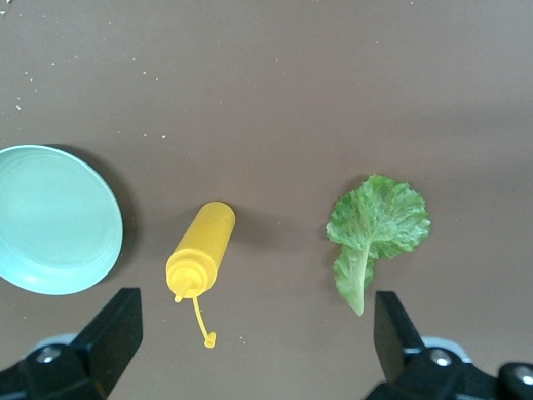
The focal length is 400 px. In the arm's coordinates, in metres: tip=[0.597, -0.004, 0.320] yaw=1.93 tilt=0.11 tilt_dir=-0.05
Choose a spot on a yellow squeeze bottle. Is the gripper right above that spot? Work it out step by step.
Yellow squeeze bottle: at (195, 260)
Where the gripper would land: (288, 148)
Offset right in the picture ≈ -0.079 m
Offset up in the picture ≈ -0.075 m
Picture right, in the arm's axes = (cos(yaw), sin(yaw)) = (cos(1.93), sin(1.93)) = (-0.352, 0.936)
Picture up, in the arm's axes = (-sin(yaw), cos(yaw)) = (-0.936, -0.352)
Move = offset right · picture right + offset up · picture up = -0.079 · (-0.352, 0.936) + (-0.075) · (-0.936, -0.352) = (0.098, -0.048) m
Target = tip + move = (0.597, -0.004) + (0.098, -0.048) = (0.695, -0.052) m
Distance to move = √(0.098² + (-0.048)²) = 0.109 m
Lined up (within 0.02 m)? 0.109 ≥ 0.02, so no
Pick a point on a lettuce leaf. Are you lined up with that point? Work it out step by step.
Lettuce leaf: at (380, 220)
Where the gripper would land: (288, 148)
Offset right in the picture ≈ 0.112 m
Offset up in the picture ≈ -0.087 m
Picture right, in the arm's axes = (cos(yaw), sin(yaw)) = (cos(1.93), sin(1.93)) = (-0.352, 0.936)
Picture up, in the arm's axes = (-sin(yaw), cos(yaw)) = (-0.936, -0.352)
Move = offset right · picture right + offset up · picture up = 0.112 · (-0.352, 0.936) + (-0.087) · (-0.936, -0.352) = (0.042, 0.135) m
Target = tip + move = (0.597, -0.004) + (0.042, 0.135) = (0.639, 0.131) m
Distance to move = √(0.042² + 0.135²) = 0.141 m
Lined up (within 0.02 m)? 0.141 ≥ 0.02, so no
